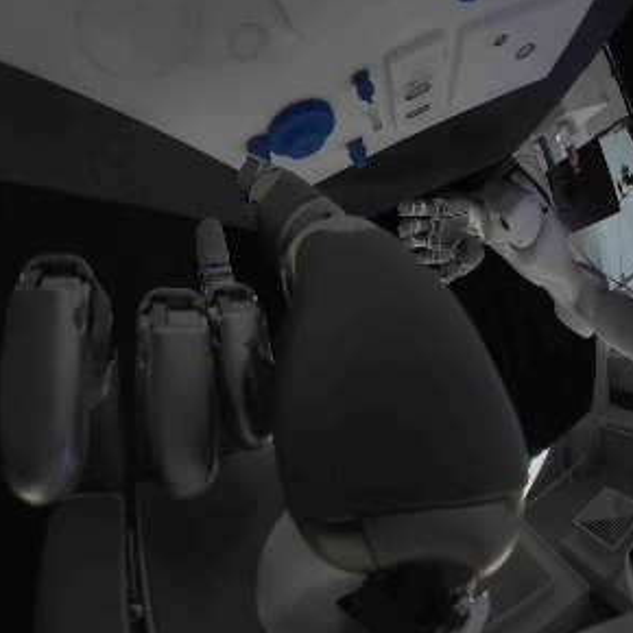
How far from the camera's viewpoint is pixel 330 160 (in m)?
0.340

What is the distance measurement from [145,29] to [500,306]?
1.406 m

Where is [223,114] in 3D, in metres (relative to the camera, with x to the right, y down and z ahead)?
(-0.068, -0.121, 0.191)

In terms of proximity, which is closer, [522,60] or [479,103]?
[522,60]

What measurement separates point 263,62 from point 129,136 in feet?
0.347

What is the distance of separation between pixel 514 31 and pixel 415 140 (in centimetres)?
20.1

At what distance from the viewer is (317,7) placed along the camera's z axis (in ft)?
0.391

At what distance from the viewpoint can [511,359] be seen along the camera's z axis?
3.878ft

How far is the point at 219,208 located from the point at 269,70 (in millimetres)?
197

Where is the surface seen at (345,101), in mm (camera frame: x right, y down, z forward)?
(29, -152, 234)

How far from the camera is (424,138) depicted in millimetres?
374

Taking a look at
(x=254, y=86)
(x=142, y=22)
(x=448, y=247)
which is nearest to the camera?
(x=142, y=22)

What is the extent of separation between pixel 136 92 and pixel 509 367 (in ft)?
4.831

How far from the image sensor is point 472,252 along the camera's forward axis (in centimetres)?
38.9

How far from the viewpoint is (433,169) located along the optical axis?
527 mm

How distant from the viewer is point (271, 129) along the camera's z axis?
0.225 metres

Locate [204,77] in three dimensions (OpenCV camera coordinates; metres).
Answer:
(-0.069, -0.120, 0.151)

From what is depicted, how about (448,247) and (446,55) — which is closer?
(446,55)

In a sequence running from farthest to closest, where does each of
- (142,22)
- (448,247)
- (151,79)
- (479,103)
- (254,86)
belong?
(448,247) → (479,103) → (254,86) → (151,79) → (142,22)

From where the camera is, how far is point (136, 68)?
0.395 ft

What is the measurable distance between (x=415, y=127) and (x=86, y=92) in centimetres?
34.0

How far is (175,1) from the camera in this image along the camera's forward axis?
0.096 m
